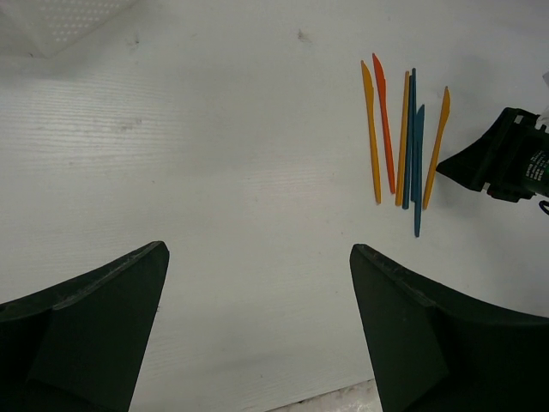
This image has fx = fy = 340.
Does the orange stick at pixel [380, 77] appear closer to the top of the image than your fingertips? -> yes
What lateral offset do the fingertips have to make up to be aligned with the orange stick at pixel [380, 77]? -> right by 14.9 cm
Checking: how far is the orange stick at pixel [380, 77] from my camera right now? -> 44.5 cm
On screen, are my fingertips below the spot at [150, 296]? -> no
